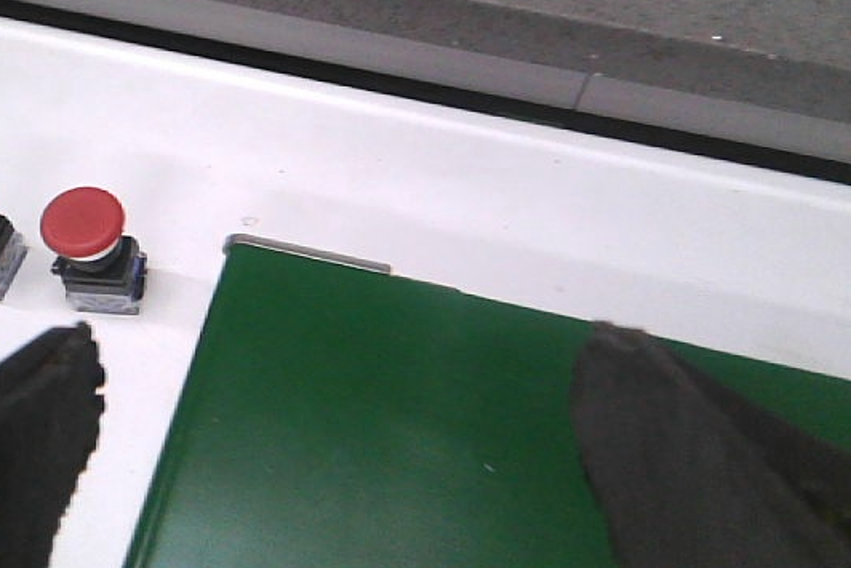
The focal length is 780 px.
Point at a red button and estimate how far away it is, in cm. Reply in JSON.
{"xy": [85, 220], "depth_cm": 36.5}
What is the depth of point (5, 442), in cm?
8.3
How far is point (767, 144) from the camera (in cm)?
48.6
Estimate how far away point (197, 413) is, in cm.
32.3
